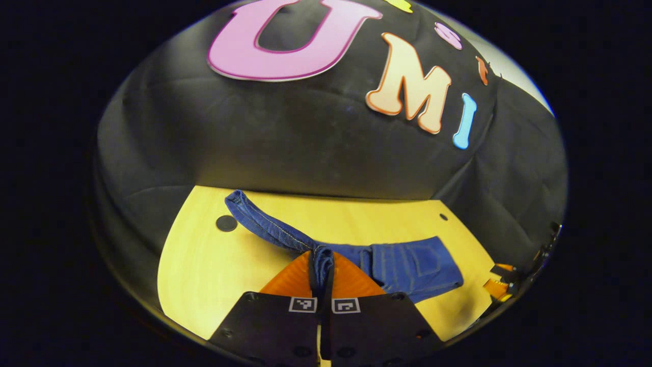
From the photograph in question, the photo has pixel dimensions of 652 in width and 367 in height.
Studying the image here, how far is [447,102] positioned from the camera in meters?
0.348

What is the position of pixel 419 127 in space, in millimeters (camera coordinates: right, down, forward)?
(274, -194, 387)

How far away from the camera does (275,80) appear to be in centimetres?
23.0

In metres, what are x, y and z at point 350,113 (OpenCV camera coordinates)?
(0.055, -0.181, 0.322)

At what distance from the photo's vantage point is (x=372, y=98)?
0.302 meters

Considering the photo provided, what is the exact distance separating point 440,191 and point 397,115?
1.819ft

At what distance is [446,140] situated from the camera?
45.5 cm

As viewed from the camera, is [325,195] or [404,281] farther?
[325,195]

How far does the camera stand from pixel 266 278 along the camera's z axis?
0.240m

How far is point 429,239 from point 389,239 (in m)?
0.148

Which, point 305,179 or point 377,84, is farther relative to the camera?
point 305,179

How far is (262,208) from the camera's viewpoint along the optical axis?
1.298ft

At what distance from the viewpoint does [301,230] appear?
1.220 ft

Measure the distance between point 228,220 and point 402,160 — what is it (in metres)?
0.519

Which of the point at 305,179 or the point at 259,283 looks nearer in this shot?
the point at 259,283

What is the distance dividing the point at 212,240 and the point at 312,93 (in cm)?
39.9

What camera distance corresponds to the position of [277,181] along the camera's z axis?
41.6cm

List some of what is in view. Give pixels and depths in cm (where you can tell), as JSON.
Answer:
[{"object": "denim", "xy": [264, 224]}, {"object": "table", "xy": [204, 276], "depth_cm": 19.1}]
